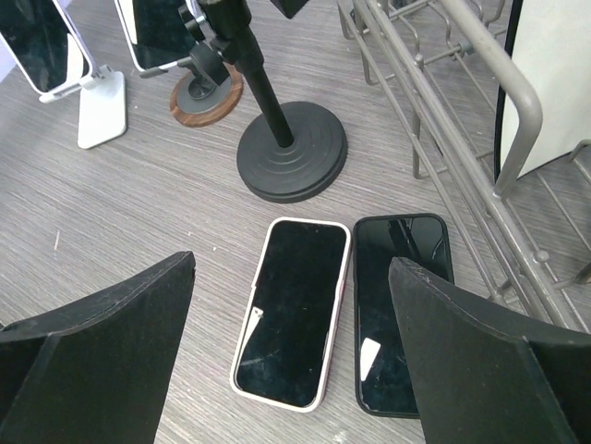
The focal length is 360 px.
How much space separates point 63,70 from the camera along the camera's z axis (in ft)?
1.30

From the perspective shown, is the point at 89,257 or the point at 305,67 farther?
the point at 305,67

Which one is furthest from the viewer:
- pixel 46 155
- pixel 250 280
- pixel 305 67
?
pixel 46 155

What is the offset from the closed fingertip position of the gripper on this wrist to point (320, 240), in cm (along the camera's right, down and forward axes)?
(2.3, -0.2, 15.9)

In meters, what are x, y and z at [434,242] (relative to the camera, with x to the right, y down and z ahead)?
(0.109, 0.017, 0.285)

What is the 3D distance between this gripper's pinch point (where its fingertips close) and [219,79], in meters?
0.15

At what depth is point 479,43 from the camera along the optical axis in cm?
11.1

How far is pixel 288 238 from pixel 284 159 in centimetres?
7.7

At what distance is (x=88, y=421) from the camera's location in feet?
0.26

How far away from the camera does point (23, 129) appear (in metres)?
0.50

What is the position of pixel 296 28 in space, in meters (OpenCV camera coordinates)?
(0.000, -0.235, 0.437)

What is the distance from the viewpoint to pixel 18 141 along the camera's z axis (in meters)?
0.49

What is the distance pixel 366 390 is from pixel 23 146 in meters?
0.53

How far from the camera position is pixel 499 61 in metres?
0.11

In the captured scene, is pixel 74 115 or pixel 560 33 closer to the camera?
pixel 560 33

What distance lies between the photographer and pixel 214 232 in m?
0.35

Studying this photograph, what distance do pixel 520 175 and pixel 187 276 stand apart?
0.23 metres

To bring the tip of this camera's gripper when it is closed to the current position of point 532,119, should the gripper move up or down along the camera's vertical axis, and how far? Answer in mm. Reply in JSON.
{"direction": "up", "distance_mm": 47}

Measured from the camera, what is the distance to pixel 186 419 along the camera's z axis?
0.953ft

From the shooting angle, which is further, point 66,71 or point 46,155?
point 46,155

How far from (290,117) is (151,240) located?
188 mm

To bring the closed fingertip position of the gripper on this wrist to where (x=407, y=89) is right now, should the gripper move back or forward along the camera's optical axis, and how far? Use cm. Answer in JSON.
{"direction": "forward", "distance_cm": 5.0}

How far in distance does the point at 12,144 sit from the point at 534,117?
23.91 inches

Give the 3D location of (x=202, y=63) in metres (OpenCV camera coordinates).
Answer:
(-0.060, -0.100, 0.229)

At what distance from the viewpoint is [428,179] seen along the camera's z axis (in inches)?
12.55

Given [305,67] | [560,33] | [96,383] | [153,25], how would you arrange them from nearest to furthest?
[96,383], [560,33], [153,25], [305,67]

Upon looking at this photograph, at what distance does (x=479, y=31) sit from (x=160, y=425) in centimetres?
33.6
